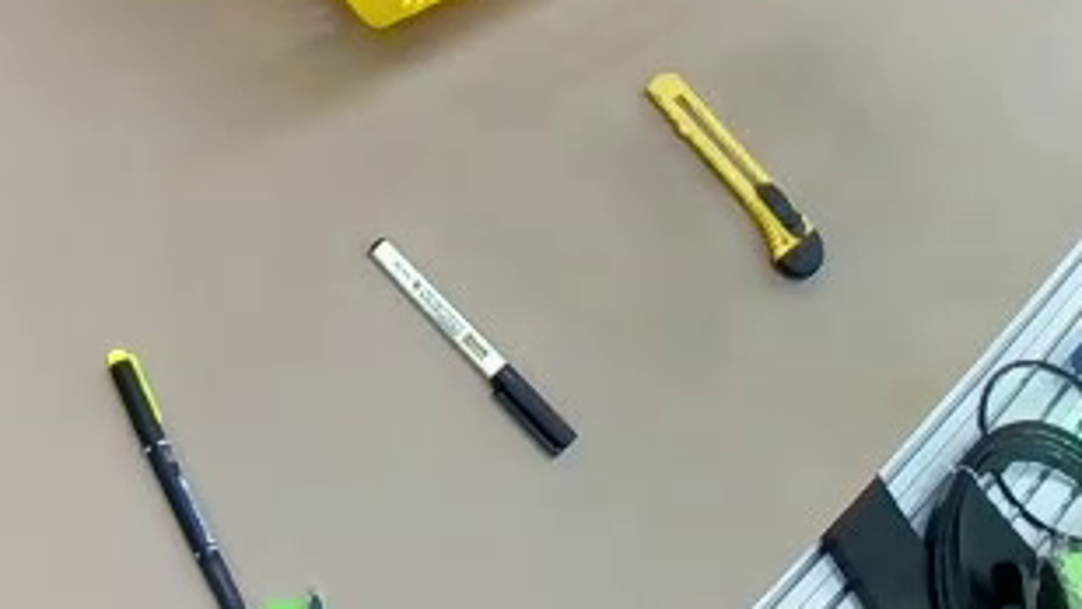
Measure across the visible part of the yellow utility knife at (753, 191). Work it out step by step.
Real size ≈ 14.3 cm
Opposite edges: (667, 74), (812, 271)
Size in pixels = √((812 - 667)² + (271 - 74)²) = 245 px
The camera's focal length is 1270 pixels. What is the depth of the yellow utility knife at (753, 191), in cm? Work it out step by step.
Depth = focal length · real size / size in pixels = 1270 · 14.3 / 245 = 74.1 cm
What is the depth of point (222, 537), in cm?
52.7
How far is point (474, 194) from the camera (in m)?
0.661
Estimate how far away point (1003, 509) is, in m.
0.875
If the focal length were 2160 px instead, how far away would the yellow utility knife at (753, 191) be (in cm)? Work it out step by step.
Depth = focal length · real size / size in pixels = 2160 · 14.3 / 245 = 126.1 cm
